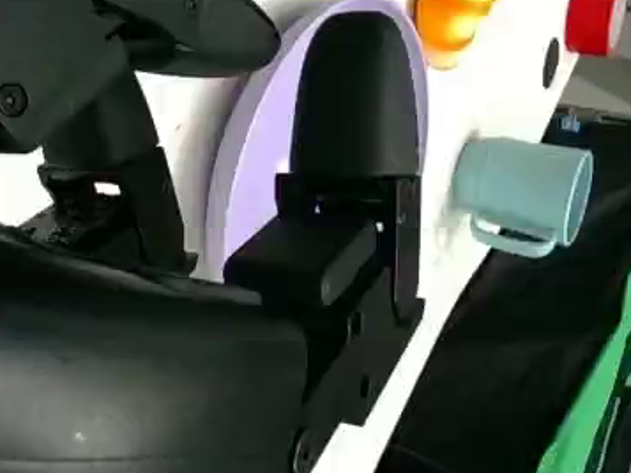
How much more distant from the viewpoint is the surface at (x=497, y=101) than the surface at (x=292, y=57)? Approx. 0.323 metres
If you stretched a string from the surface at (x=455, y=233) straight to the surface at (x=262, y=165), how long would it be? Approx. 0.321 metres
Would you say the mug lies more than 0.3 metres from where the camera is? Yes
